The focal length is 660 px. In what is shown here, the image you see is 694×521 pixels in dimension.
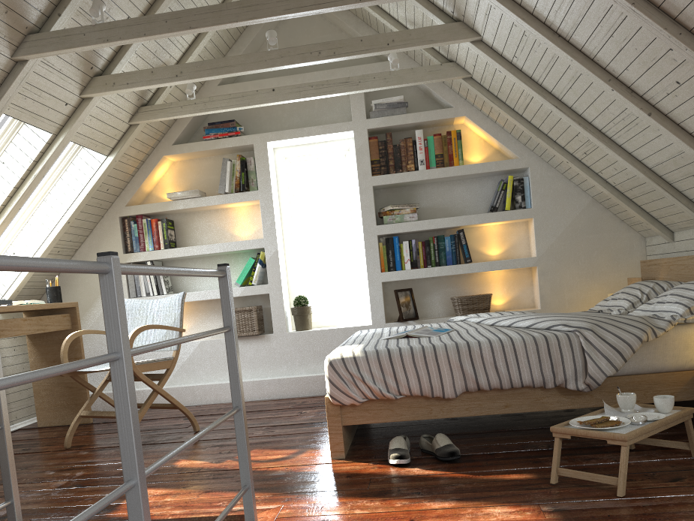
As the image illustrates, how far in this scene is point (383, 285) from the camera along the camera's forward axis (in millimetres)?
4646

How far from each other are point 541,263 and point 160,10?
2.76 m

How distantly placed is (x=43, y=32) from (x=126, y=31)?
38 cm

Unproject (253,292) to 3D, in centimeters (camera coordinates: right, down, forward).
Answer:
(-65, 23, 463)

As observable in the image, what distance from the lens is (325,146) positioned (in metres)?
4.82

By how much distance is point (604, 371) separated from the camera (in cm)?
248

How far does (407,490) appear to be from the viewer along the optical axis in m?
2.21

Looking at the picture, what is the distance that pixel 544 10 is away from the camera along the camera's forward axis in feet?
8.97

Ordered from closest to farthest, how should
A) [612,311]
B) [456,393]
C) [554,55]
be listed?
[456,393], [554,55], [612,311]

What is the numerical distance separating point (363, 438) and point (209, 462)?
72 centimetres

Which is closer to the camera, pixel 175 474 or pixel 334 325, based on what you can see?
pixel 175 474

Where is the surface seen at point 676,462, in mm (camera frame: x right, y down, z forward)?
(1146, 700, 2258)

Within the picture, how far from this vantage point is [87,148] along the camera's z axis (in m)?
4.02

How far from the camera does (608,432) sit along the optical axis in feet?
6.66

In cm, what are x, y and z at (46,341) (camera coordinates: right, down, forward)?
(-198, 53, 427)

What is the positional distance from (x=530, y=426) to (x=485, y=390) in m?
0.46

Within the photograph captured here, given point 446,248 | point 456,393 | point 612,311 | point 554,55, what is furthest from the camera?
point 446,248

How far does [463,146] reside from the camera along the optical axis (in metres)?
4.72

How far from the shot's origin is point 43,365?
4272mm

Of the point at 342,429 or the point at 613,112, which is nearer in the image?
the point at 342,429

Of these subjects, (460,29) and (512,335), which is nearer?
(512,335)

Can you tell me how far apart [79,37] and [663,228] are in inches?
127

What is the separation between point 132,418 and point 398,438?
157cm
